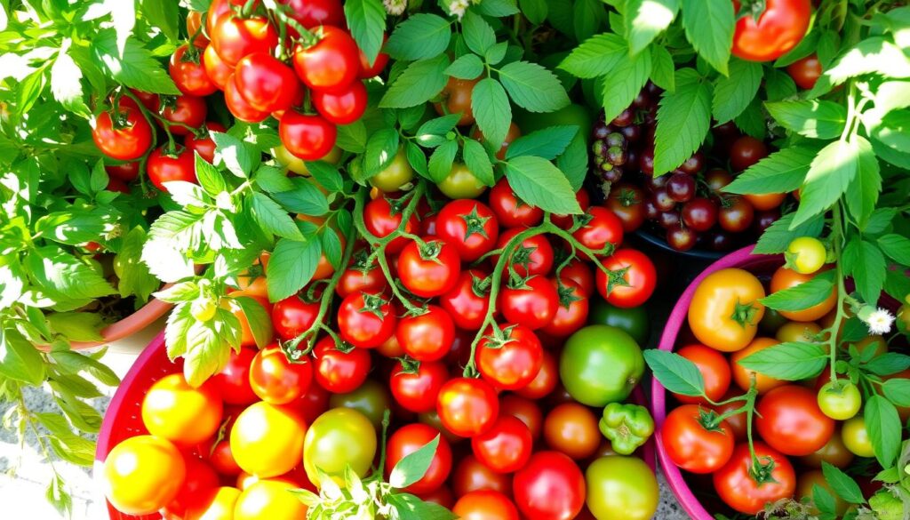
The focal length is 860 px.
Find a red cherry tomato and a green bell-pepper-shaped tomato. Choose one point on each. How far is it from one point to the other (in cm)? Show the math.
Red cherry tomato: at (466, 406), depth ≈ 60.6 cm
Green bell-pepper-shaped tomato: at (626, 426), depth ≈ 64.4 cm
Gap in the image plane ≈ 12.2 cm
Depth gap = 64.4 - 60.6 = 3.8 cm
Distance = sqrt(gap in the image plane^2 + depth gap^2) = sqrt(12.2^2 + 3.8^2) = 12.8 cm
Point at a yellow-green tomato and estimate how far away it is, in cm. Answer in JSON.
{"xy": [339, 444], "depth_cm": 64.0}
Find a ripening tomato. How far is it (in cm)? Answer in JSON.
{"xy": [726, 309], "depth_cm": 62.4}
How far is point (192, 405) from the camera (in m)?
0.66
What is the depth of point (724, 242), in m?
0.69
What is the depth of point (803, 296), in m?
0.57
